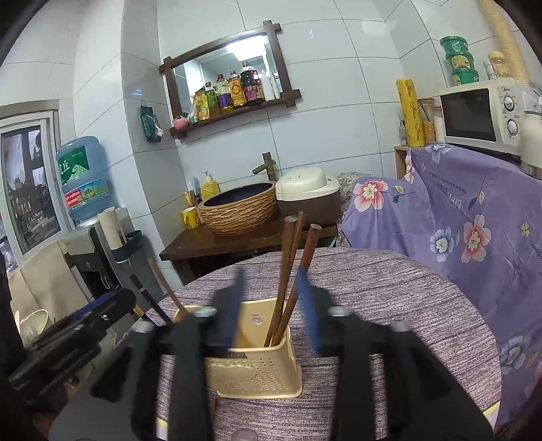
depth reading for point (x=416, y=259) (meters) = 0.60
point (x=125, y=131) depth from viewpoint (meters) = 0.74
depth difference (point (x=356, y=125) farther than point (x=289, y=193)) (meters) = 0.32
